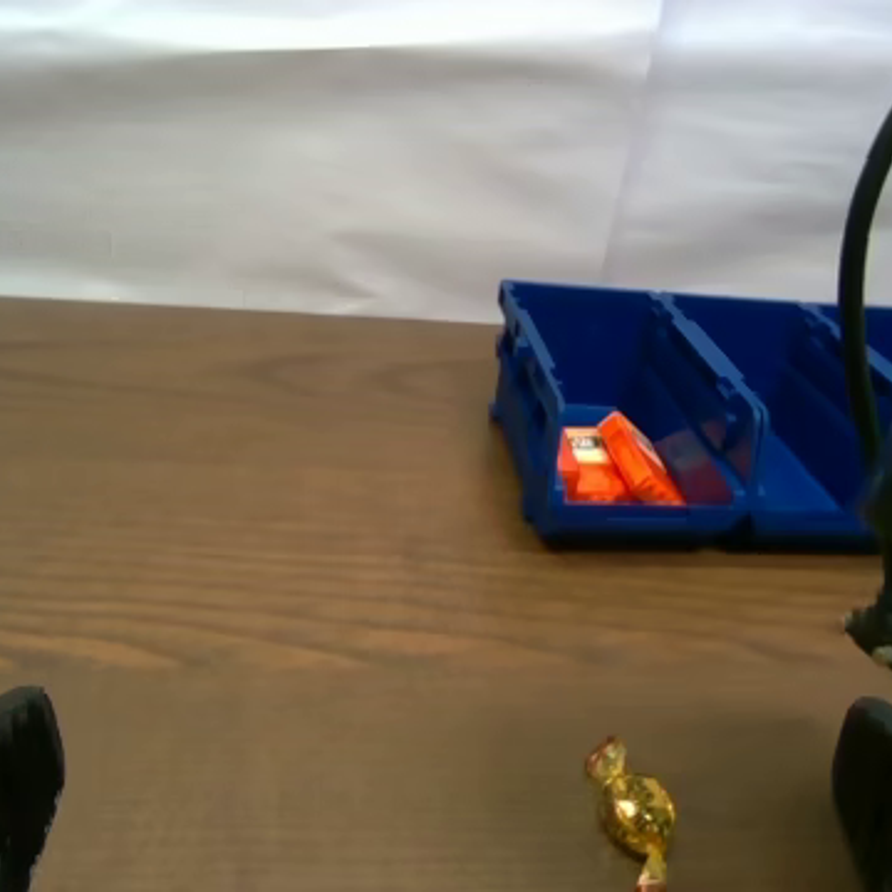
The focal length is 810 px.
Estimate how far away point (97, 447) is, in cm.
43.5
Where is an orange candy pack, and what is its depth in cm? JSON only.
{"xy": [633, 454], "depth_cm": 42.6}
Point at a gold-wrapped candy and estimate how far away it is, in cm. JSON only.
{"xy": [638, 806], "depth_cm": 26.9}
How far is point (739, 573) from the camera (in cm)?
39.6
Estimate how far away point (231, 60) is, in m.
0.513
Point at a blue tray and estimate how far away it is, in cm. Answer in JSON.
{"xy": [714, 367], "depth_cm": 40.1}
